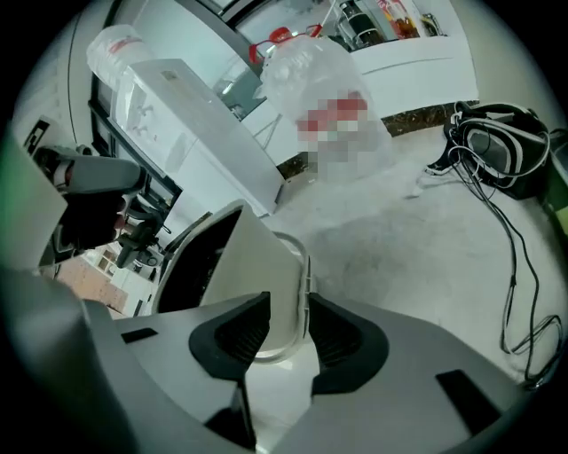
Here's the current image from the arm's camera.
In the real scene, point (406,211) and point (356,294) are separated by 21 centimetres, point to point.
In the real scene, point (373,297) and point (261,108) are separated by 75 centimetres, point to point.
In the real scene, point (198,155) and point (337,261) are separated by 54 centimetres, point to point.
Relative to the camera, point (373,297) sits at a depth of 19 centimetres.
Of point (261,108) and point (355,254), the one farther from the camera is point (261,108).
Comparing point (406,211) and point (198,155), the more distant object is point (198,155).
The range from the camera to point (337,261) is 28 centimetres.
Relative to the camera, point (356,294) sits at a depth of 21 centimetres.
